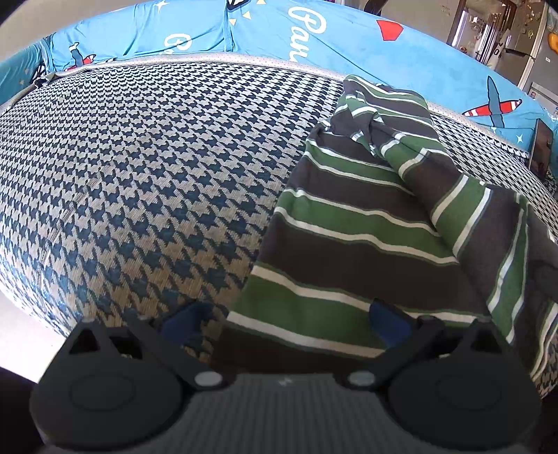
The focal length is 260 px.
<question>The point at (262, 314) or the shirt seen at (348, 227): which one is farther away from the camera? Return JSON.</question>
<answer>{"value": "shirt seen at (348, 227)"}</answer>
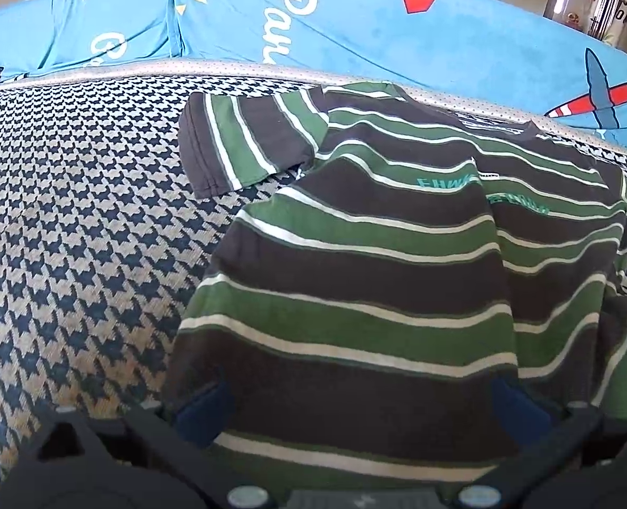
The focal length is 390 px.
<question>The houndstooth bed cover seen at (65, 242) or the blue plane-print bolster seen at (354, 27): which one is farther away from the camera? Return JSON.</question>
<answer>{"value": "blue plane-print bolster"}</answer>
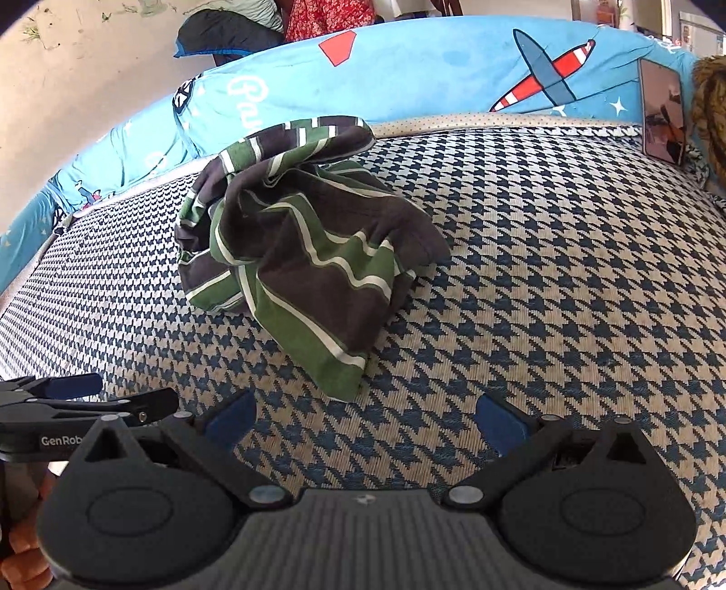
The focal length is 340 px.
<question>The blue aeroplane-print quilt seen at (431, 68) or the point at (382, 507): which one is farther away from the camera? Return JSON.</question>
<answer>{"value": "blue aeroplane-print quilt seen at (431, 68)"}</answer>
